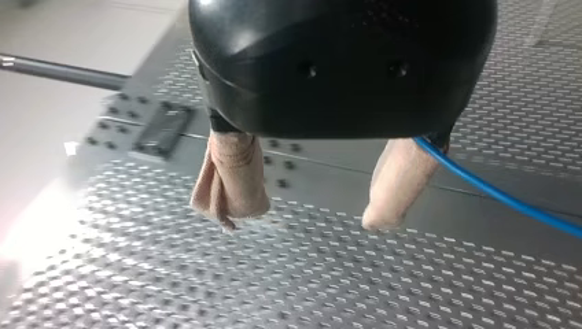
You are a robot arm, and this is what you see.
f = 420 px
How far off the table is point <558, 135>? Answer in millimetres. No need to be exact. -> Roughly 0 mm.
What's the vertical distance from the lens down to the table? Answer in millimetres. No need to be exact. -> Roughly 421 mm.
